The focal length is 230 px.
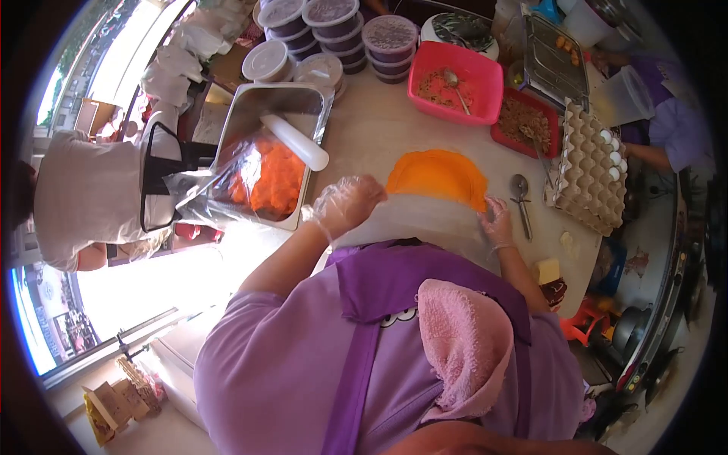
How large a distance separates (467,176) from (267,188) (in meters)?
0.474

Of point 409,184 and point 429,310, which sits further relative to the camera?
point 409,184

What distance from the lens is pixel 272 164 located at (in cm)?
43.7

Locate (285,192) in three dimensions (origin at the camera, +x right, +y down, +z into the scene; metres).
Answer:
(-0.170, -0.084, 0.454)

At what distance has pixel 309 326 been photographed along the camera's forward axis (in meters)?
0.182

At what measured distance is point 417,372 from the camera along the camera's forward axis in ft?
0.450

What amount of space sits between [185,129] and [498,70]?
1.400 meters

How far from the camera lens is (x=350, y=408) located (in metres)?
0.125

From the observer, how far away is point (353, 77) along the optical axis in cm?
53.3

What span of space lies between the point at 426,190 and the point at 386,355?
0.463m

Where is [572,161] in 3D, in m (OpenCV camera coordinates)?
(0.501, -0.178, 0.385)

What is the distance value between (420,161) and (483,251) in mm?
273

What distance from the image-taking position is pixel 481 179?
0.535m

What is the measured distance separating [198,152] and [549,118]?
116.9cm

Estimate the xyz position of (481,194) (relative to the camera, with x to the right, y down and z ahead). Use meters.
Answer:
(0.287, -0.100, 0.538)

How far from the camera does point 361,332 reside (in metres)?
0.180

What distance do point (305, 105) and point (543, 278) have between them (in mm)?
750

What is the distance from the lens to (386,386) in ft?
0.437

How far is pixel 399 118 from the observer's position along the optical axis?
0.548 metres
